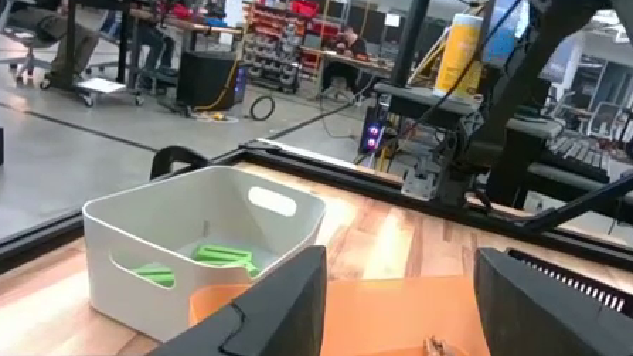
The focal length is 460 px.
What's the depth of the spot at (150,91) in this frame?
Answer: 435.9 cm.
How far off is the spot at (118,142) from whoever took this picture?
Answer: 318.0 cm.
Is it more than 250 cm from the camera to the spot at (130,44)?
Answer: Yep.
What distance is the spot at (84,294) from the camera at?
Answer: 40.4 cm.
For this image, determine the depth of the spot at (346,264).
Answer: 54.1 cm.
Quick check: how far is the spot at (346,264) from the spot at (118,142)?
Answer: 298.2 cm.
